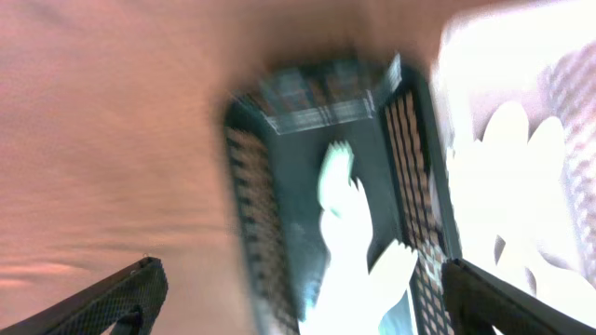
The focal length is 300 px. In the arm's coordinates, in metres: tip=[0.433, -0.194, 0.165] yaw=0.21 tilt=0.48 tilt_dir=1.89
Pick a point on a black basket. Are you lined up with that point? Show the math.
Black basket: at (357, 101)
Going straight down, the gripper lands at: (309, 211)
Error right in the image ≈ 0.038 m
Error up in the image ≈ 0.093 m
Image right, in the arm's axes = (cos(yaw), sin(yaw)) = (cos(0.21), sin(0.21)) = (0.978, 0.208)
Image up, in the arm's axes = (-sin(yaw), cos(yaw)) = (-0.208, 0.978)
Move = error right × image right + error up × image up = 0.038 × (0.978, 0.208) + 0.093 × (-0.208, 0.978) = (0.018, 0.099) m
Target = tip + move = (0.433, -0.194) + (0.018, 0.099) = (0.451, -0.095) m
Distance to move = √(0.018² + 0.099²) = 0.101 m
Lined up (within 0.02 m)? 0.101 ≥ 0.02, so no
